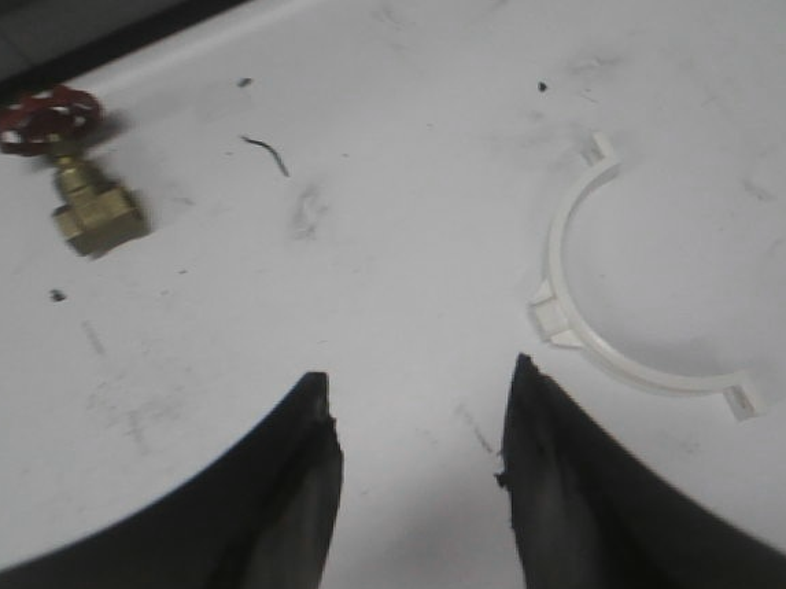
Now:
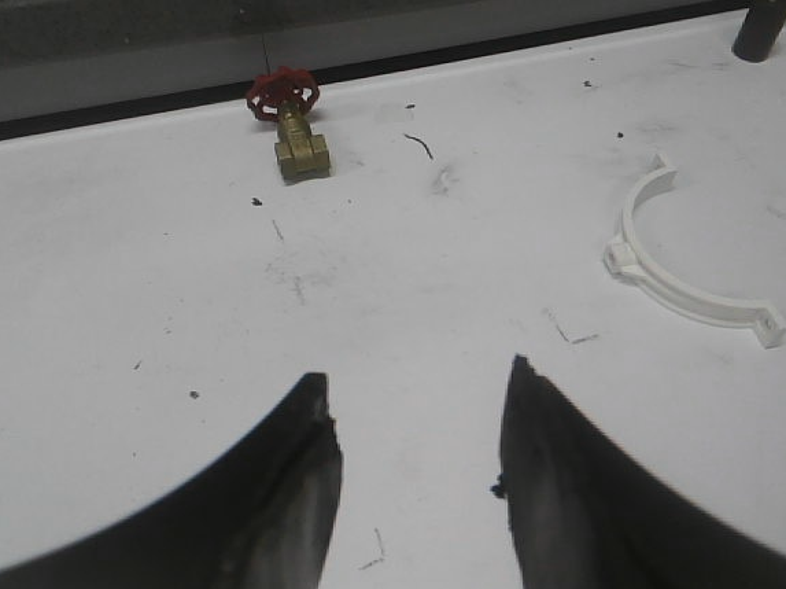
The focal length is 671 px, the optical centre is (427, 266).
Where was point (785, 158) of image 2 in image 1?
[767, 88]
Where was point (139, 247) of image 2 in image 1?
out of view
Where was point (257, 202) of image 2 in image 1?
[58, 296]
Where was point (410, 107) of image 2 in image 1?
[245, 84]
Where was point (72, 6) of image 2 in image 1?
out of view
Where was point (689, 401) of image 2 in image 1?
hidden
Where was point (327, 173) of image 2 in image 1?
[145, 229]
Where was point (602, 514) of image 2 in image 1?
on the gripper
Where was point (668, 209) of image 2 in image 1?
[611, 208]
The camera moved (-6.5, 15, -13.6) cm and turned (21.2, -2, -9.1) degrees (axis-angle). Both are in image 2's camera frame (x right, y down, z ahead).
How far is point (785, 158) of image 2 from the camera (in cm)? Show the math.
In image 1: (767, 88)
Lens distortion: small
With the camera's turn undone = (767, 88) rotated by (-21.2, 2, 9.1) degrees = (796, 397)
Parallax in y = 397 - 158 = 239 px
Pixels from centre = 397 - 266 = 131 px
Depth = (focal length * move down - pixels from centre * move ahead) / parallax = (671 * 15 - 131 * (-13.6)) / 239 = (10065 - (-1781.6)) / 239 = 11846.6 / 239 = 49.6 cm
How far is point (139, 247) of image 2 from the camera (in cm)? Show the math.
In image 1: out of view, so can't triangulate
Depth by eye ≈ 42.1 cm
